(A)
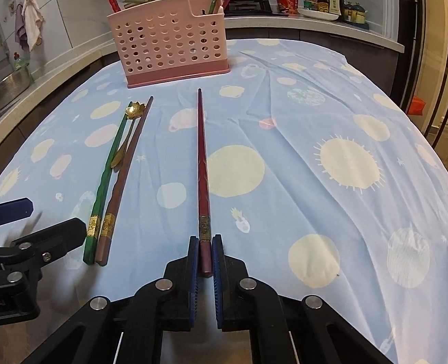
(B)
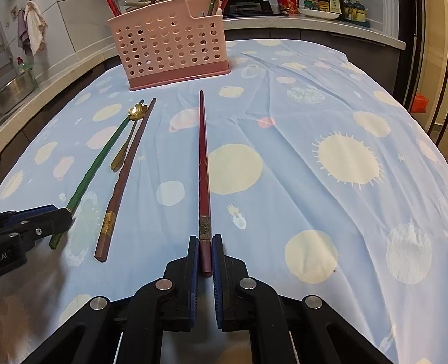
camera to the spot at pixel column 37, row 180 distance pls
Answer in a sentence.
It's 19.6 cm away.

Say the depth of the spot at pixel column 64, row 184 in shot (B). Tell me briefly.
18.2 cm from the camera.

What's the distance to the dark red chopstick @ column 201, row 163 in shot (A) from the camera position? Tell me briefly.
17.0 cm from the camera.

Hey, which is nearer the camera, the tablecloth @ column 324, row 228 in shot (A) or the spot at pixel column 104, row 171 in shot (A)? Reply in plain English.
The tablecloth @ column 324, row 228 in shot (A), by the look of it.

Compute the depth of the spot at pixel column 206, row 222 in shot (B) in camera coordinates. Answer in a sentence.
I'd say 13.3 cm.

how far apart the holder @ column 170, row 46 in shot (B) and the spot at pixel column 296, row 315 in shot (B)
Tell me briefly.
roughly 35.5 cm

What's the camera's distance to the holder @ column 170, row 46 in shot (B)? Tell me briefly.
About 27.8 cm.

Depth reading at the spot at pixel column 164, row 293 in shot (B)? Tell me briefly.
Somewhere near 6.7 cm.

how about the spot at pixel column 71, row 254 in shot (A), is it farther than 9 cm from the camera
Yes.

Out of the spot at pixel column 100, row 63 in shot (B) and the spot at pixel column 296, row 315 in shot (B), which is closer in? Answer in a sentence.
The spot at pixel column 296, row 315 in shot (B) is the nearer one.

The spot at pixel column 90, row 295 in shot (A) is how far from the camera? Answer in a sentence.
The depth is 10.2 cm.

